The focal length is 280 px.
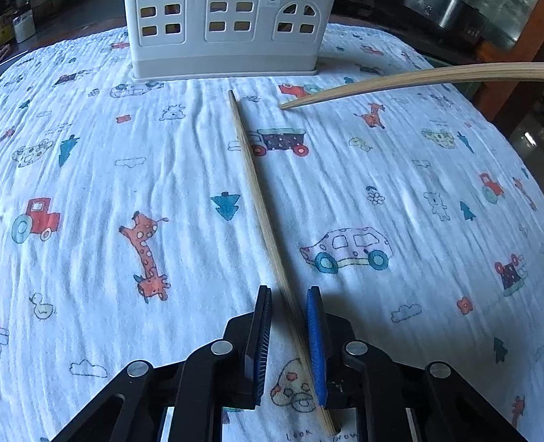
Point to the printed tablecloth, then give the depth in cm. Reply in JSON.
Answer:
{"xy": [85, 169], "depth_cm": 15.5}

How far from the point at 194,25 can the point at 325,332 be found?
0.804ft

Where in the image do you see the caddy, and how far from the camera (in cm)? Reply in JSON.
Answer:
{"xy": [223, 12], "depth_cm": 18.2}

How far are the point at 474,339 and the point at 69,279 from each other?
0.772ft

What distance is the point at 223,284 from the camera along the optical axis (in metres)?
0.129

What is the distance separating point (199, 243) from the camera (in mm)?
138

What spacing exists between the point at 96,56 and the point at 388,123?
1.179 feet

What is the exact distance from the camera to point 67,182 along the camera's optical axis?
0.484 ft

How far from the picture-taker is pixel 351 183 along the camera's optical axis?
0.572 feet

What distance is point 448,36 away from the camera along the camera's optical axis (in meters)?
0.635

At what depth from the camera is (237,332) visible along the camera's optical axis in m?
0.089

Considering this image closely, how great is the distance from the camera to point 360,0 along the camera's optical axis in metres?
0.638

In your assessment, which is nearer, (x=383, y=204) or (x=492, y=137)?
(x=383, y=204)

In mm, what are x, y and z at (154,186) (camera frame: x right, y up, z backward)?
(-71, 21, -154)

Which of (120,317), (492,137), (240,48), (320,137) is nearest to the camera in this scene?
(120,317)

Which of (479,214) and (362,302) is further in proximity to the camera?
(479,214)

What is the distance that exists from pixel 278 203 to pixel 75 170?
0.143 metres

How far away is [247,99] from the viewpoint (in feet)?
0.703

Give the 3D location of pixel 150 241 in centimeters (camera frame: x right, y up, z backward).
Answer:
(-6.4, -1.0, -13.5)
